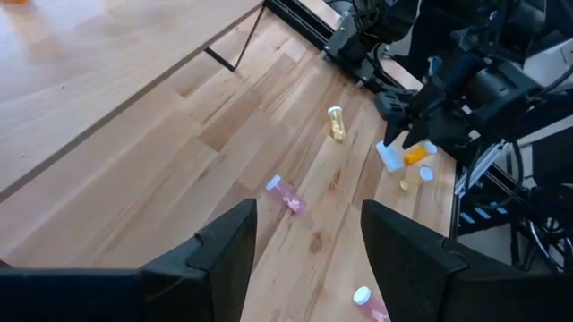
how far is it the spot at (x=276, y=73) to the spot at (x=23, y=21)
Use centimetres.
approx. 38.3 cm

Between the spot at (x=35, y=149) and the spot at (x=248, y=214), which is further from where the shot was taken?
the spot at (x=35, y=149)

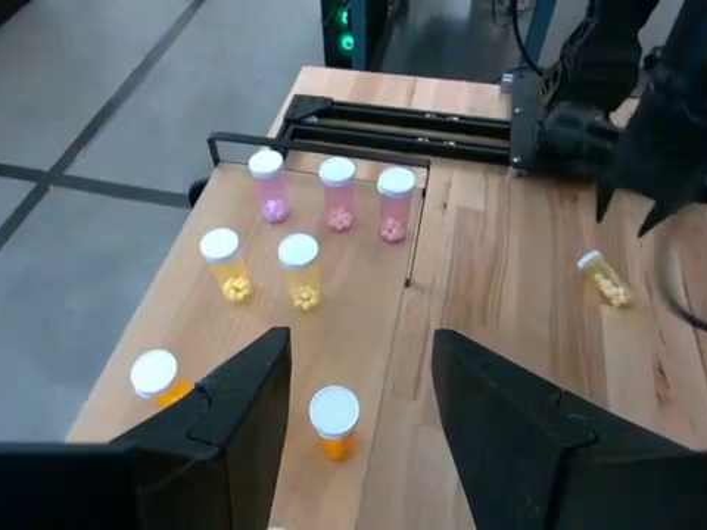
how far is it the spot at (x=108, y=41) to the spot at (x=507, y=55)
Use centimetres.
approx. 212.6 cm

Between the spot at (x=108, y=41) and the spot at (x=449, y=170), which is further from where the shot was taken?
the spot at (x=108, y=41)

